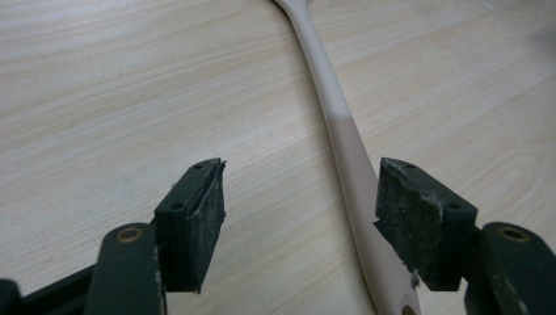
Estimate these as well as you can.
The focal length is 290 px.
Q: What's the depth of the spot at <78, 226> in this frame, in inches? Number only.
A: 5.1
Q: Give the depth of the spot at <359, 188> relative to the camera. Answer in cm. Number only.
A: 16.4
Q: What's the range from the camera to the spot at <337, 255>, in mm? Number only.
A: 153
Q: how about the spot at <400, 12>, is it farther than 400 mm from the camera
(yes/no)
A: No.
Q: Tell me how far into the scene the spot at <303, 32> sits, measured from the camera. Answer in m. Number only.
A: 0.205
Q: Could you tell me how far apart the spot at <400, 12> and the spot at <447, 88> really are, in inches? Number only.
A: 3.2
